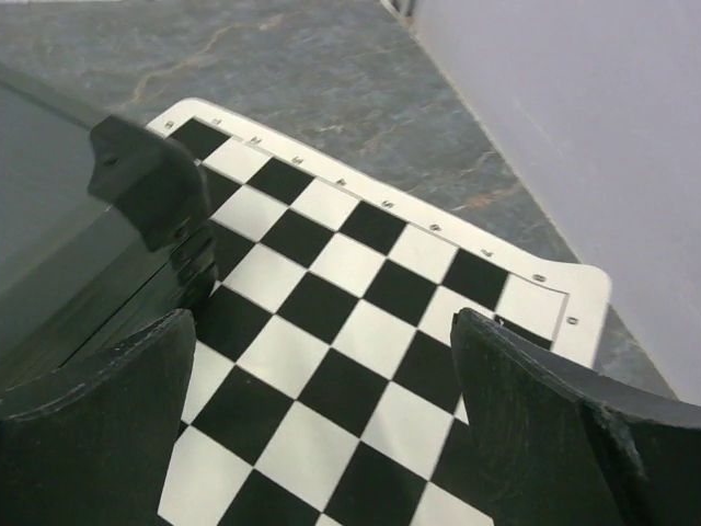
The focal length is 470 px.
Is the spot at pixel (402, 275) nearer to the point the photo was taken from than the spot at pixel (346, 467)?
nope
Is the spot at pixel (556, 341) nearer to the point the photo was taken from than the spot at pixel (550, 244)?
yep
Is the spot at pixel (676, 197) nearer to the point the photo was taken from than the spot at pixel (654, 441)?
nope
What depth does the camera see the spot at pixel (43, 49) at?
Roughly 0.386 metres from the viewpoint.
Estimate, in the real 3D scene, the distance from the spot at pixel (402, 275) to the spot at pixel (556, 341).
Somewhere around 0.098 metres.
